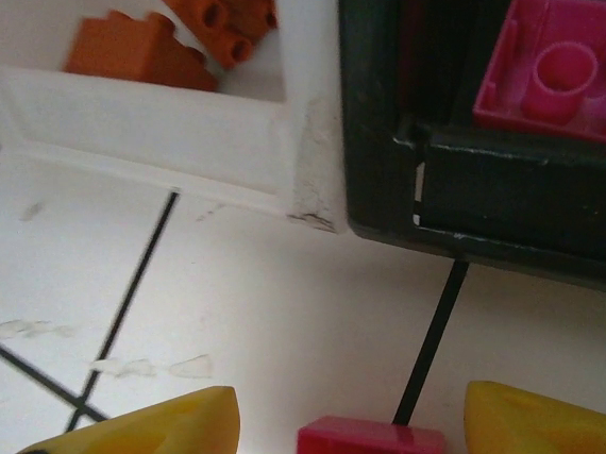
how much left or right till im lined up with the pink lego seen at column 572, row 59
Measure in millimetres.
right by 49 mm
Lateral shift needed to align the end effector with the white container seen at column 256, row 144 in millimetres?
left by 19 mm
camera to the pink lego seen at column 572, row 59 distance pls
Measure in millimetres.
92 mm
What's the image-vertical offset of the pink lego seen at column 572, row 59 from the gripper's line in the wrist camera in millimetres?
up by 70 mm
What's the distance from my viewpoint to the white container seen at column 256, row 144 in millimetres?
87 mm
